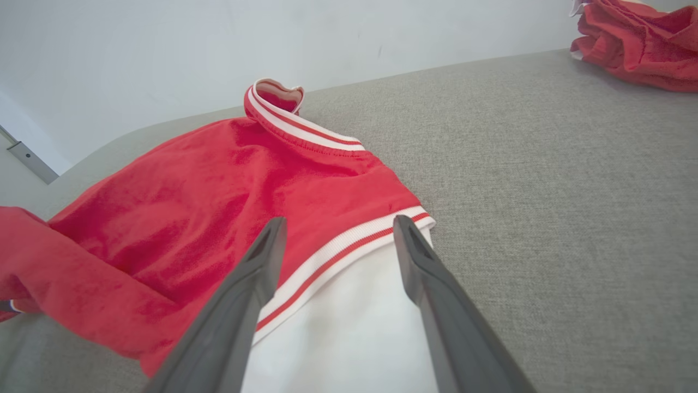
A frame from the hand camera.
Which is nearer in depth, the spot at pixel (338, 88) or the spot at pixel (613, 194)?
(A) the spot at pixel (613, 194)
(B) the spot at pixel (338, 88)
(A)

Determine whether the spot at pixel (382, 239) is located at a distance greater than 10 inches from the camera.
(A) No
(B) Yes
(A)

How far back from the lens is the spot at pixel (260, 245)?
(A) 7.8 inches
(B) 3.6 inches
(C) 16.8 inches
(B)

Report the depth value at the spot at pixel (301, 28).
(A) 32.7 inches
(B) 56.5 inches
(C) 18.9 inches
(C)

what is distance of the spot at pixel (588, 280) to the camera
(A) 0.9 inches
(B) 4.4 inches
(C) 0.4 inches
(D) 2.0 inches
(B)

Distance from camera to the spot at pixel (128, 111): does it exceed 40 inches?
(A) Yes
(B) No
(B)

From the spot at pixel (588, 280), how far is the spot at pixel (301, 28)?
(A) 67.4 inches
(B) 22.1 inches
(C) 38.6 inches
(B)

